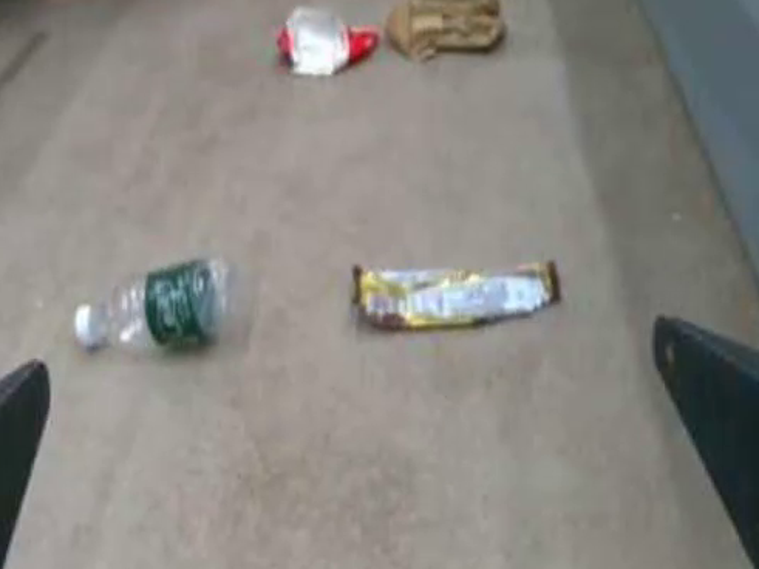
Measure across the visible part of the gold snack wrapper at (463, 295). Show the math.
Real span ≈ 20.3 cm
Edge pixels: (353, 298), (560, 293)
Span in pixels = √((560 − 353)² + (298 − 293)²) = 207 px
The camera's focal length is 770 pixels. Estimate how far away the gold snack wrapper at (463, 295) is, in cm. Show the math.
Depth = focal length × real span ÷ span in pixels = 770 × 20.3 ÷ 207 = 75.5 cm
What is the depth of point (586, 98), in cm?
99.9
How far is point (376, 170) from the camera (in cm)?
96.4
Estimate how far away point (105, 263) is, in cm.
91.9
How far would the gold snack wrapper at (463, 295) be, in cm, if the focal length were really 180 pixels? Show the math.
Depth = focal length × real span ÷ span in pixels = 180 × 20.3 ÷ 207 = 17.7 cm
